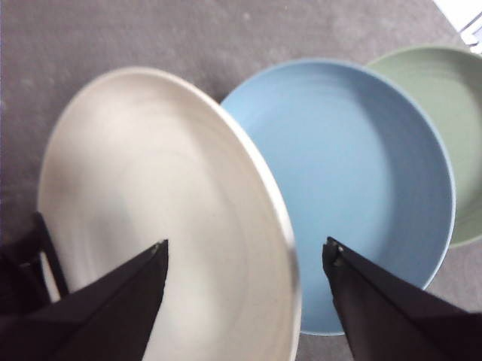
What's the camera's distance to the green plate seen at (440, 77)? Round it. Write numbers in words.
Answer: thirty-three centimetres
Lining up with the green plate — what's the left/right and up/down move for the gripper? Round it. Write numbers in words.
Answer: nineteen centimetres to the right and five centimetres up
